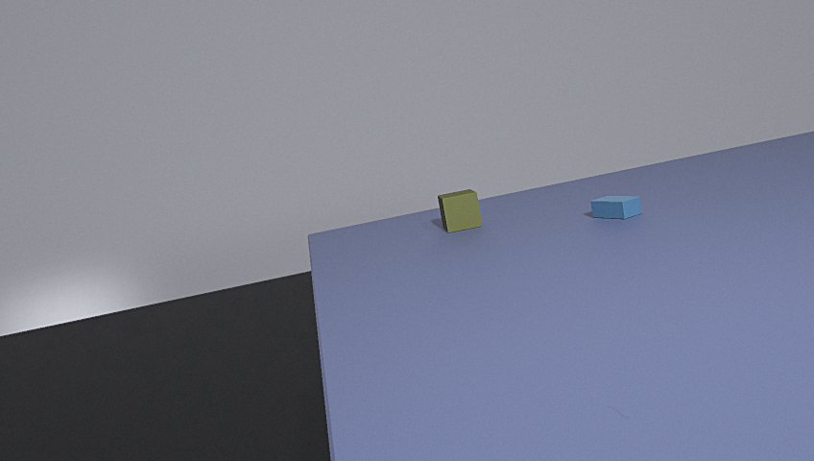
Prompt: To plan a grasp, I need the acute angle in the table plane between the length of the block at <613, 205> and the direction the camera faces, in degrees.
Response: 29

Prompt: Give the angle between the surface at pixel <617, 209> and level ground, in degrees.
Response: 90

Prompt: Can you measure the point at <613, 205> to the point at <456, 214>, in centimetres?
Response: 16

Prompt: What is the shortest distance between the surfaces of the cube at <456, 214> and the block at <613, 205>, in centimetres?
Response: 12

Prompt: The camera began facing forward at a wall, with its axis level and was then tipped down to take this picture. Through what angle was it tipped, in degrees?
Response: 9

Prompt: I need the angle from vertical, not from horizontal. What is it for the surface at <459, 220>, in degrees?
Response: 0

